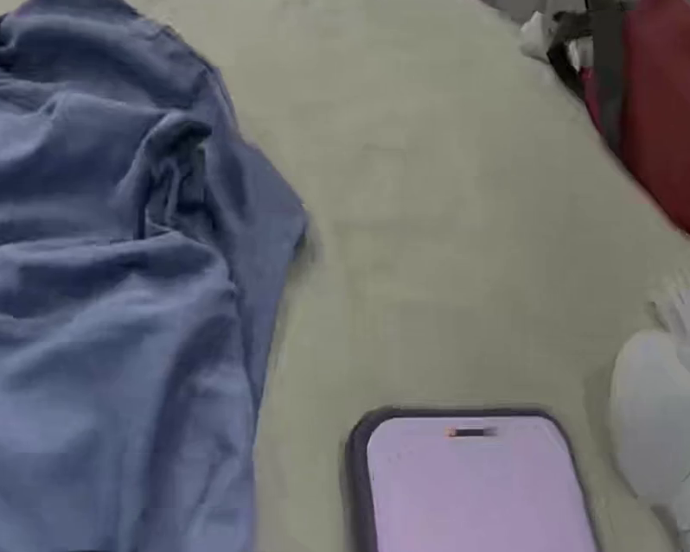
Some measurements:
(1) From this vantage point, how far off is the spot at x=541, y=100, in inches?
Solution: 18 in.
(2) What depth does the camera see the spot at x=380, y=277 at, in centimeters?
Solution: 19 cm.
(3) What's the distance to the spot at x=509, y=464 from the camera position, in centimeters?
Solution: 14 cm.
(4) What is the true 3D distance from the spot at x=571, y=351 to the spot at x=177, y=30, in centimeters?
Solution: 38 cm.
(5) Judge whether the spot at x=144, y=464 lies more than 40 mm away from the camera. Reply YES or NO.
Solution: YES.
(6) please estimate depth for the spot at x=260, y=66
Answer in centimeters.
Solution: 34 cm.
